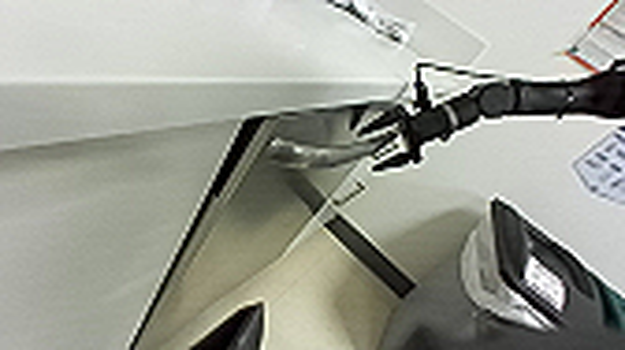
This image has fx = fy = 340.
Q1. what depth is the point at (608, 143) at
Measure in feet.
A1. Roughly 3.7 ft from the viewpoint.

Q2. what depth is the point at (329, 284) at
Measure in feet.
A2. Roughly 4.7 ft from the viewpoint.

Q3. what depth is the point at (351, 225) at
Measure in feet.
A3. Roughly 5.3 ft from the viewpoint.

Q4. what depth is the point at (247, 314) at
Measure in feet.
A4. Roughly 0.4 ft from the viewpoint.

